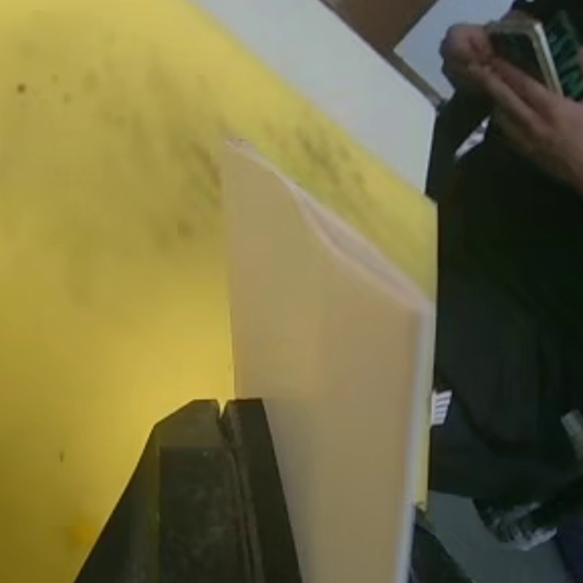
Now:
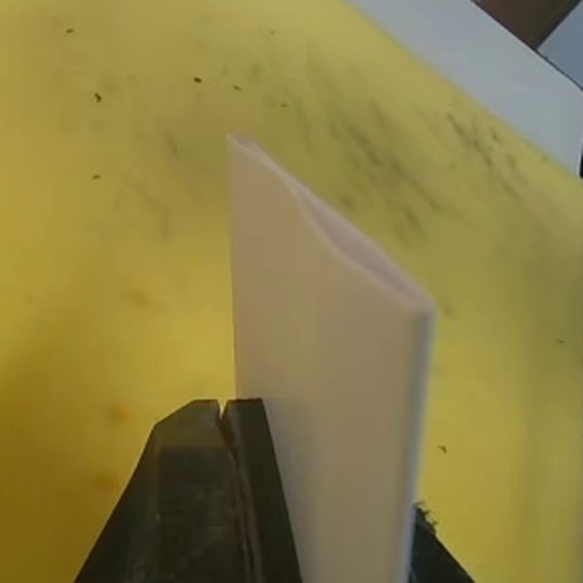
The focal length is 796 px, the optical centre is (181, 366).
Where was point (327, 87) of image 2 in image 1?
[169, 98]
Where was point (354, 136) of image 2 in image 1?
[196, 152]
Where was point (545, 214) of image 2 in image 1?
[390, 235]
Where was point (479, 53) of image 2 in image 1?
[331, 60]
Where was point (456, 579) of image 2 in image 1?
on the gripper
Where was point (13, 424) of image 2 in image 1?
out of view
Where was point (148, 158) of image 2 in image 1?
out of view
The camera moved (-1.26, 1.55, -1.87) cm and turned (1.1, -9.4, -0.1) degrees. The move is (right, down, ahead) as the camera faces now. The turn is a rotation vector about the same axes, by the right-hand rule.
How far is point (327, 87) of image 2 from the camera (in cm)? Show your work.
Match in image 1: (169, 98)
Lens distortion: small
Without the rotation = (169, 98) rotated by (-1.1, 9.4, 0.1) degrees = (301, 112)
Parallax in x = 301 − 327 = -26 px
Pixels from centre = 301 − 181 = 120 px
Depth = (focal length × move right − pixels from centre × move ahead) / parallax = (796 × (-1.26) − 120 × (-1.87)) / (-26) = (-1002.96 − (-224.4)) / (-26) = -778.56 / (-26) = 29.9 cm
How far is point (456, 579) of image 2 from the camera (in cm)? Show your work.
Match in image 1: it moves with the camera, so can't triangulate
Depth ≈ 6.8 cm
